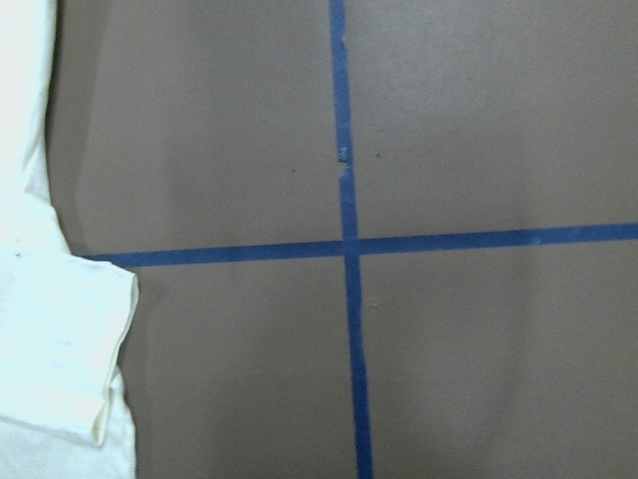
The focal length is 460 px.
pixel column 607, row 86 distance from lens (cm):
27.9
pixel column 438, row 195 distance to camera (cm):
28.8
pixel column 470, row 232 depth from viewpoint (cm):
28.5
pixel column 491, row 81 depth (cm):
28.7
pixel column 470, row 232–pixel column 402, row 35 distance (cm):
13.2
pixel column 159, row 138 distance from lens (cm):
31.0
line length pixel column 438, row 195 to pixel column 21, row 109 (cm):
29.0
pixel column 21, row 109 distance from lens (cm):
31.9
